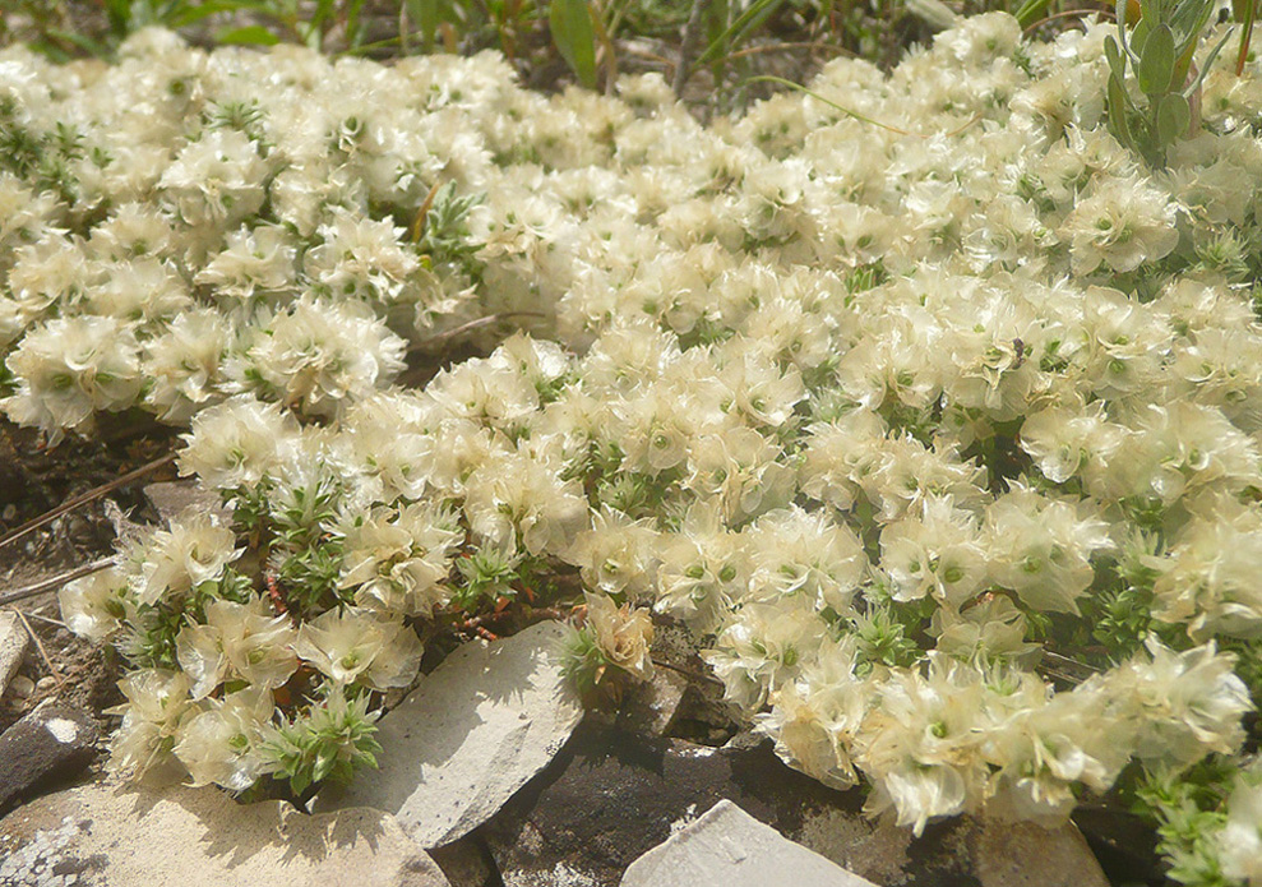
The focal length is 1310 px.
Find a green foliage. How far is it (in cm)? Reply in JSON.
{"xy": [324, 740], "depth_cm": 11.9}
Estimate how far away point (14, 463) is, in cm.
16.1
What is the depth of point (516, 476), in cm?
12.9
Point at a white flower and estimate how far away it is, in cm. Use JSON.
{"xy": [319, 356], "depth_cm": 14.4}
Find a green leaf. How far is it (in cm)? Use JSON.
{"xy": [1119, 112], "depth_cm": 14.9}
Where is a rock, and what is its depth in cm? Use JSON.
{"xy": [468, 737], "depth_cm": 12.7}
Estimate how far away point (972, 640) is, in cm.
11.5
